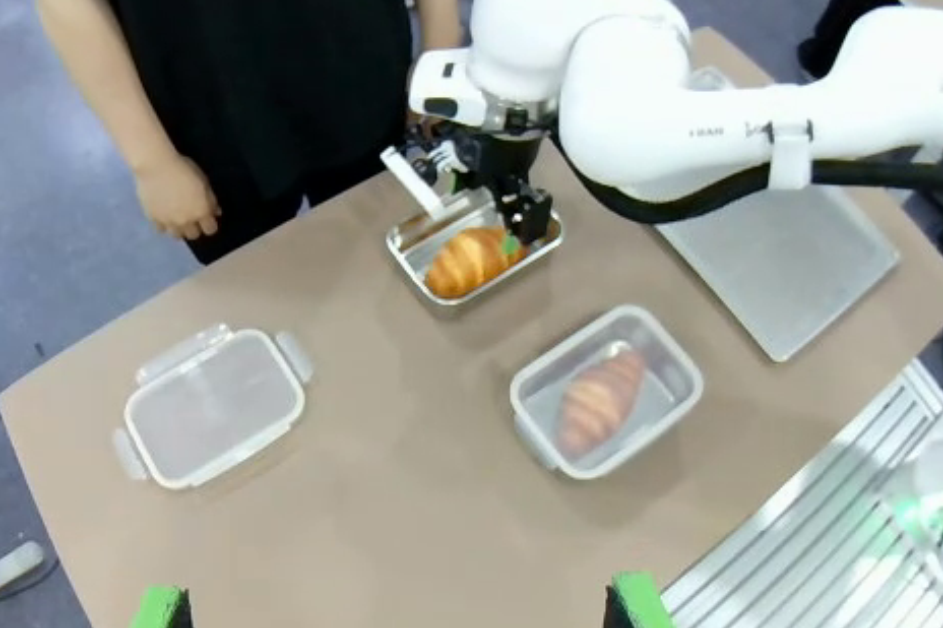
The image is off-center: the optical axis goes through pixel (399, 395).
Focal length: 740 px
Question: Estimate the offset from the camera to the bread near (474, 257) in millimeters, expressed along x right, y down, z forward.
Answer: [83, -153, 807]

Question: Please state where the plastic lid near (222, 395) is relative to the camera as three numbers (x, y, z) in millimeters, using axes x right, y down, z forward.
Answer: [-195, 0, 795]

